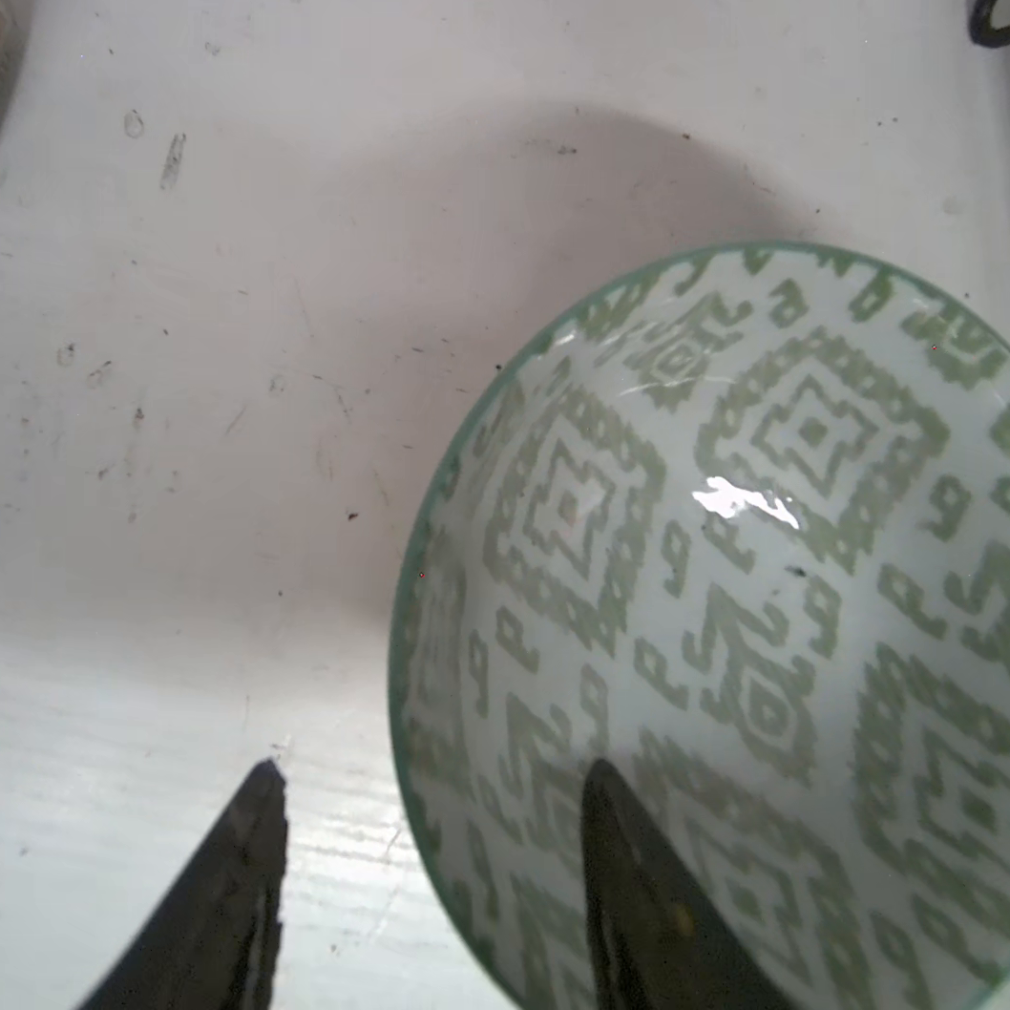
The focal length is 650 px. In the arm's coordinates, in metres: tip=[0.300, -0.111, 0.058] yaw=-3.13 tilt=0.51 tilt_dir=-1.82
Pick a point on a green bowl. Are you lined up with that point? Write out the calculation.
Green bowl: at (805, 558)
Where the gripper would land: (423, 795)
Offset right in the image ~ 0.088 m
Offset up in the image ~ 0.025 m
Image right, in the arm's axes = (cos(yaw), sin(yaw)) = (cos(-3.13), sin(-3.13)) = (-1.000, -0.012)
Image up, in the arm's axes = (-sin(yaw), cos(yaw)) = (0.012, -1.000)
Move = offset right * image right + offset up * image up = 0.088 * (-1.000, -0.012) + 0.025 * (0.012, -1.000) = (-0.088, -0.026) m
New position = tip + move = (0.300, -0.111) + (-0.088, -0.026) = (0.212, -0.137) m
Distance to move = sqrt((-0.088)**2 + (-0.026)**2) = 0.092 m
Lined up (within 0.02 m)? 0.092 >= 0.02, so no
